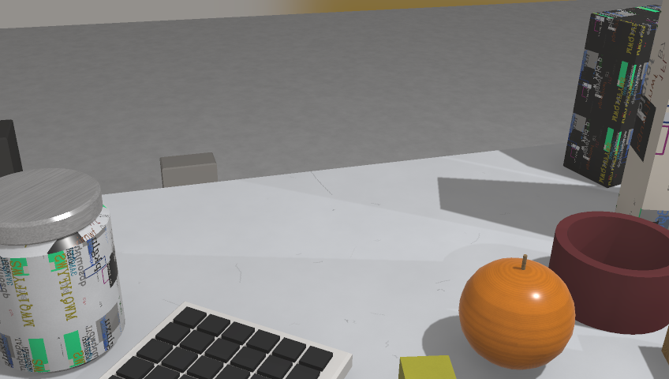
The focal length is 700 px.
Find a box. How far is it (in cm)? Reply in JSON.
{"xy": [610, 91], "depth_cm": 66.7}
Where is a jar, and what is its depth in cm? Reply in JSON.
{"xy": [56, 272], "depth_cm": 40.8}
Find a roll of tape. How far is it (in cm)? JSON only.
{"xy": [609, 286], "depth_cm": 47.7}
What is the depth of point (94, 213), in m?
0.423
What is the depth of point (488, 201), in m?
0.665
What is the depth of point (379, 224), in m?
0.622
